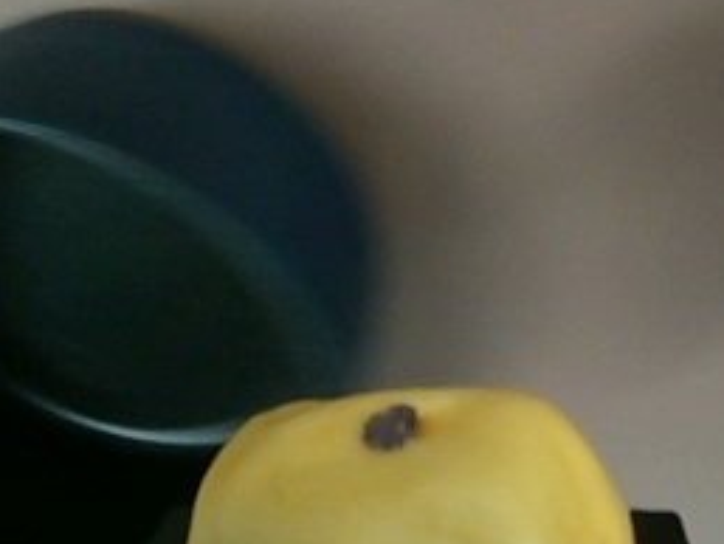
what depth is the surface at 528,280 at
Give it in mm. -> I'd say 330 mm.
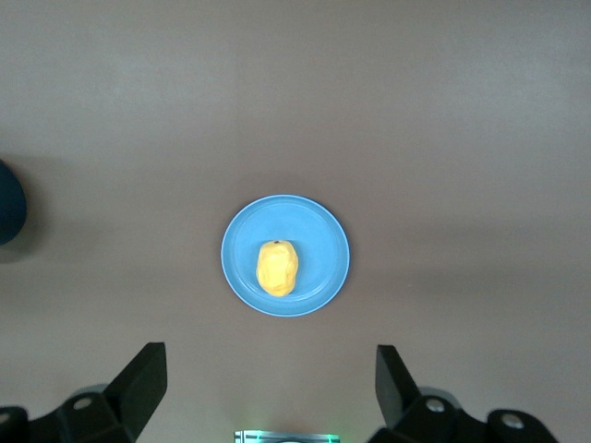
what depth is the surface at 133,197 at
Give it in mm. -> I'd say 566 mm.
